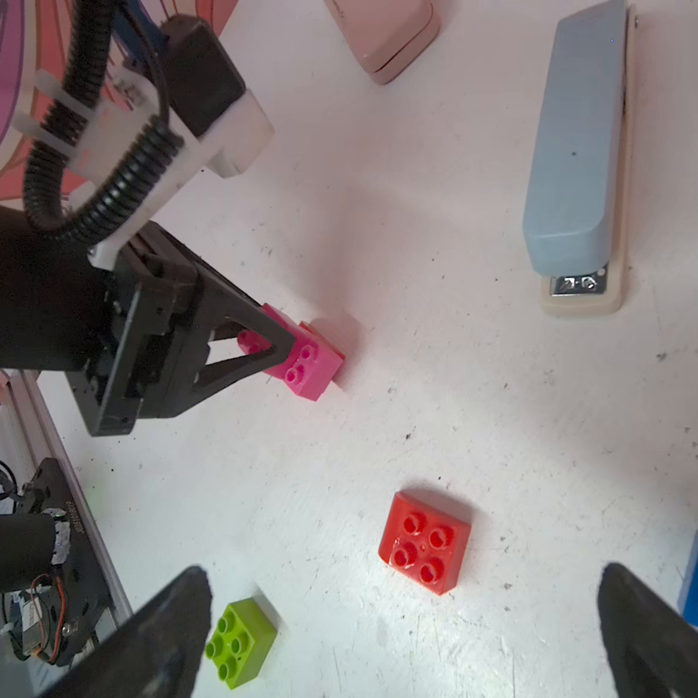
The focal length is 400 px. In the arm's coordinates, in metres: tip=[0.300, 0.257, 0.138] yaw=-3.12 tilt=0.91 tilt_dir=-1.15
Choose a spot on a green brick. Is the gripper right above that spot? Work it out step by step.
Green brick: pixel (240, 644)
Spot straight below the gripper: (525, 550)
Gap right in the picture ≈ -0.172 m
Gap up in the picture ≈ -0.054 m
Picture right, in the arm's axes = (cos(yaw), sin(yaw)) = (cos(-3.12), sin(-3.12)) = (-1.000, -0.022)
Picture up, in the arm's axes = (-sin(yaw), cos(yaw)) = (0.022, -1.000)
Move = gap right × picture right + gap up × picture up = -0.172 × (-1.000, -0.022) + (-0.054) × (0.022, -1.000) = (0.171, 0.058) m
Goal = tip + move = (0.300, 0.257) + (0.171, 0.058) = (0.471, 0.315) m
Length of the move = √(0.171² + 0.058²) = 0.181 m
Lined up (within 0.02 m)? 0.181 ≥ 0.02, so no
